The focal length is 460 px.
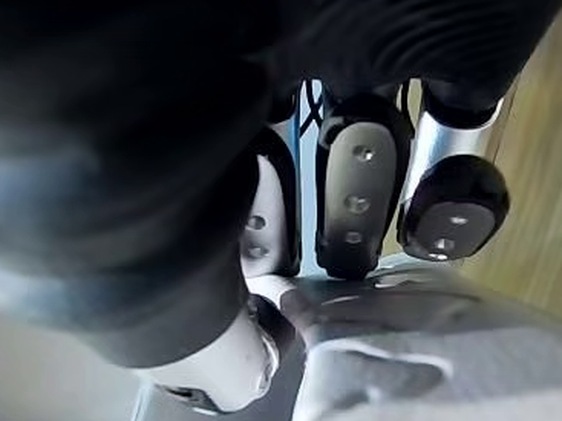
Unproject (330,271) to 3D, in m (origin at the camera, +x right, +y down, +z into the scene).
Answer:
(0.014, 0.018, 0.127)

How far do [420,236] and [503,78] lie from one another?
0.144 feet

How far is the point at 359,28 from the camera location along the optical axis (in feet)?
0.216

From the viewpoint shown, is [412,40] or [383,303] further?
[383,303]

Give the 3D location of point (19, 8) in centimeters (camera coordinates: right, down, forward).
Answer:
(-2.0, -1.5, 3.9)

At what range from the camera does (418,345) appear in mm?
100

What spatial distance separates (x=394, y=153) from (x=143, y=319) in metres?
0.064

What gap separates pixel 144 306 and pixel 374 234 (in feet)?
0.238

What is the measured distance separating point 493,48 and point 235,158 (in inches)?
1.74

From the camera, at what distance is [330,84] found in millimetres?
85

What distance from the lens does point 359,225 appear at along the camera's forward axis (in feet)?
0.380

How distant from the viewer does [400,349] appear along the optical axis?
3.86 inches

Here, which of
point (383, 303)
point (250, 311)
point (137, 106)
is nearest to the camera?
point (137, 106)

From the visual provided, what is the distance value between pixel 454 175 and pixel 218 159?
0.067 meters

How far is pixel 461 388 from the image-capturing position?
86 mm

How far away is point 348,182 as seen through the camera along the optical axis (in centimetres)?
10.6

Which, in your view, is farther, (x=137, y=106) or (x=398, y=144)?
(x=398, y=144)

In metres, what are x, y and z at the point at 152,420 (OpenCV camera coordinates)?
(-0.028, 0.046, 0.098)

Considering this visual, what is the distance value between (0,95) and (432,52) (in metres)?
0.058

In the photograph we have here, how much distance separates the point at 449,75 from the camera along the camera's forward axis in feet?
0.256

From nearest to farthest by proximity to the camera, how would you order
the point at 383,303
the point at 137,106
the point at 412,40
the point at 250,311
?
the point at 137,106, the point at 412,40, the point at 250,311, the point at 383,303

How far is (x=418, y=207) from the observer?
0.108 m

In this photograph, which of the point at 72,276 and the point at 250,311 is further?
the point at 250,311
